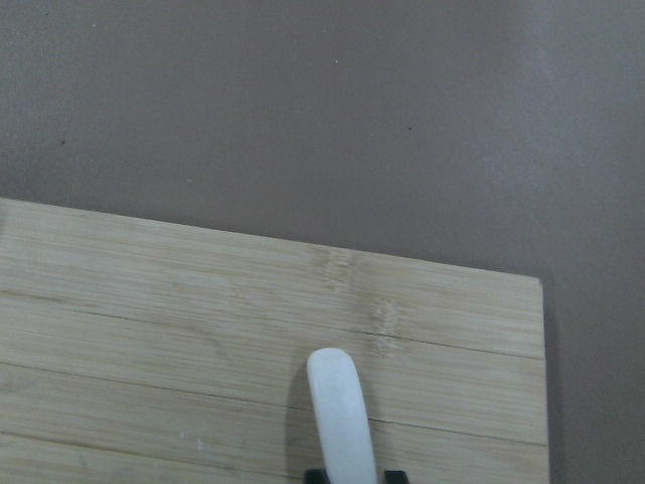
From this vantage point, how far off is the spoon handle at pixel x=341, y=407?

approx. 15.1 centimeters

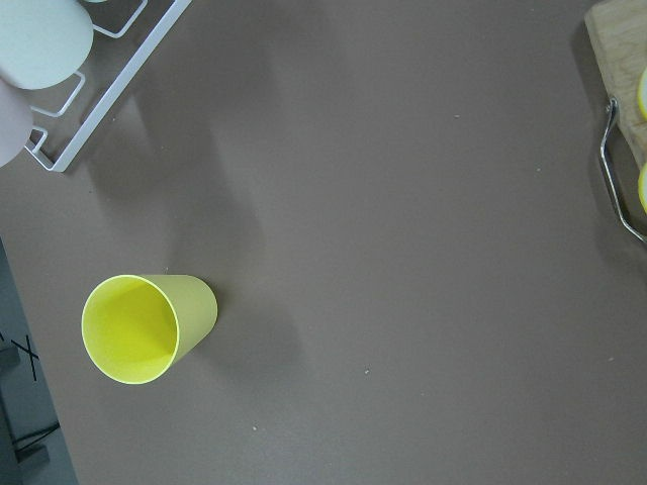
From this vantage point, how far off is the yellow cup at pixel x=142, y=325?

approx. 38.3 centimeters

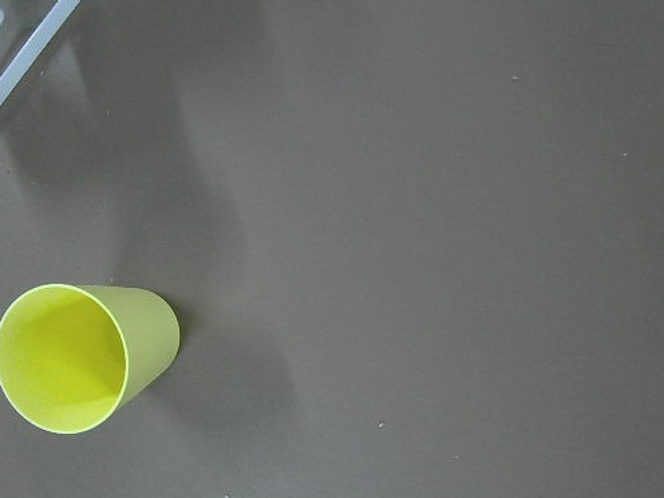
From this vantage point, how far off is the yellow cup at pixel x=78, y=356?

approx. 36.8 centimeters

